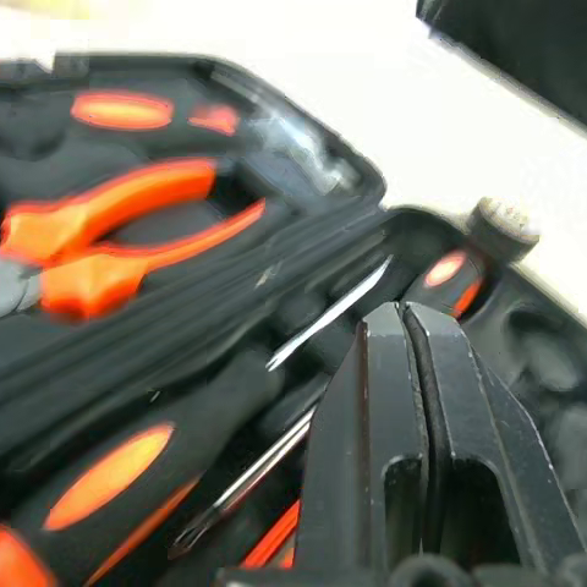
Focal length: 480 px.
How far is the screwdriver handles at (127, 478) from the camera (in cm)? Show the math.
Real size ≈ 2.2 cm
Endpoints: (100, 446), (163, 520)
Size in the image = √((163 - 100)² + (520 - 446)²) = 97 px
Depth = focal length · real size / size in the image = 480 · 2.2 / 97 = 10.9 cm
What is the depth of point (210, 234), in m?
0.17
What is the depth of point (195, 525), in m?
0.11
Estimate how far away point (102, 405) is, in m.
0.11
